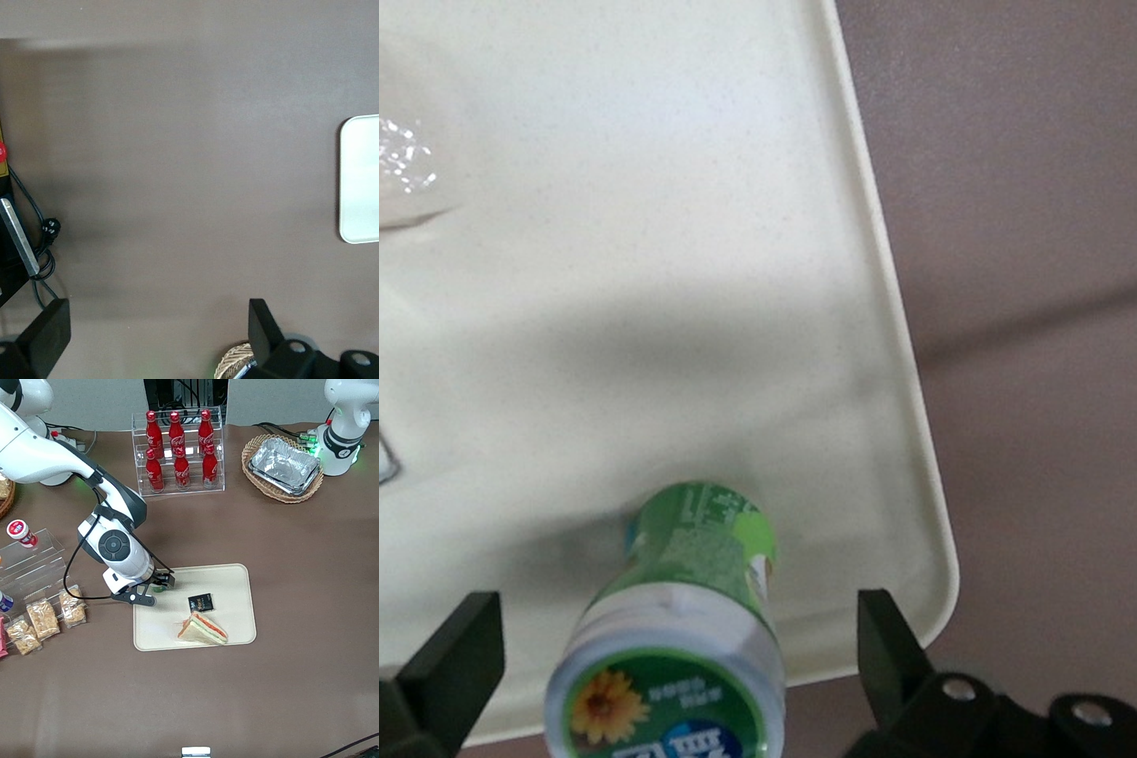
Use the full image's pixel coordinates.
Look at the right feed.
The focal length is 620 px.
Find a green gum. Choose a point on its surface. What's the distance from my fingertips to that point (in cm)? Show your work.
Where the fingertips would meet: pixel (685, 597), depth ~ 15.5 cm
Green gum: pixel (687, 619), depth ~ 13.3 cm
Ahead = object depth - fingertip depth = 13.3 - 15.5 = -2.2 cm
Right of the fingertips ~ 0.2 cm
Down from the fingertips ~ -0.3 cm
Distance = sqrt(ahead**2 + right**2 + down**2) = sqrt((-2.2)**2 + 0.2**2 + (-0.3)**2) = 2.2 cm
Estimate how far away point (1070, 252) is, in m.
0.185
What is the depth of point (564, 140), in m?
0.186
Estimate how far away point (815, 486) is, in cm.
20.7
